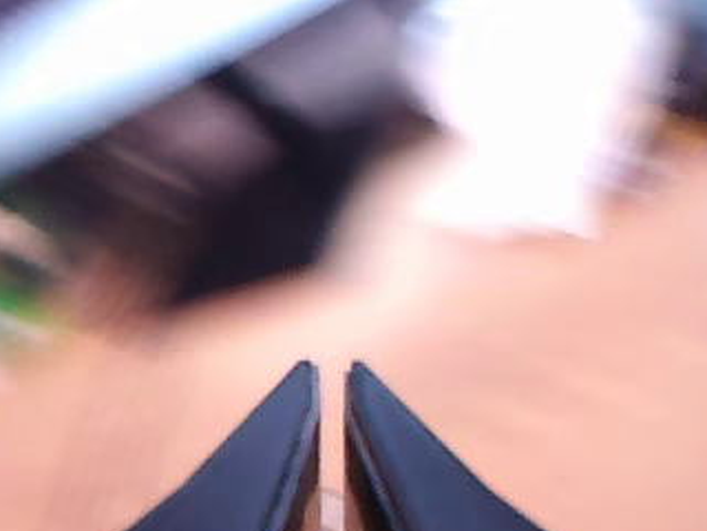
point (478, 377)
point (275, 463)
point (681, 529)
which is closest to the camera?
point (275, 463)

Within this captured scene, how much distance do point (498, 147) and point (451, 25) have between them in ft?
0.229

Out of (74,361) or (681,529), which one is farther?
(74,361)

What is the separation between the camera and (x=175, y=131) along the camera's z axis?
726 millimetres

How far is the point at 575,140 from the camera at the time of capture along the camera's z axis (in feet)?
1.412

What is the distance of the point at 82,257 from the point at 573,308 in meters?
0.443

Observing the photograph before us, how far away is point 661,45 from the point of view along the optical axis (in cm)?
46.4

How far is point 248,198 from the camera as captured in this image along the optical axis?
625 mm

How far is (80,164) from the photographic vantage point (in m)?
0.731

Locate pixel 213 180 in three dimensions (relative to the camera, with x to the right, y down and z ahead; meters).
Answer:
(-0.096, -0.058, 0.683)

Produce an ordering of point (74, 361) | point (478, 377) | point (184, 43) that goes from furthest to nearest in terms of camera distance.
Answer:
point (74, 361), point (184, 43), point (478, 377)

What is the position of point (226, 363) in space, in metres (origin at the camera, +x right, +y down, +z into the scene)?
(-0.062, 0.048, 0.496)

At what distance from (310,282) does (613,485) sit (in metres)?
0.228

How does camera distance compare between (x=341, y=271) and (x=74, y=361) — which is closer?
(x=341, y=271)

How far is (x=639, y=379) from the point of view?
1.113 feet

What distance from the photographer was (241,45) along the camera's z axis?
1.575ft

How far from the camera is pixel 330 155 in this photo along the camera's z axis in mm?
606

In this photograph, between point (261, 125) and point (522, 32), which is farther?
point (261, 125)

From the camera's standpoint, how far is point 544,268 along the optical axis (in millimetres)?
412

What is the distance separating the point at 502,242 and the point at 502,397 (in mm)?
94

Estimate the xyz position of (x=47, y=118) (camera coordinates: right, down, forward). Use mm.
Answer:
(-172, -83, 556)

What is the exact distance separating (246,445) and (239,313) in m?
0.424

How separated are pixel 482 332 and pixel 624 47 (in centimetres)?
14.1
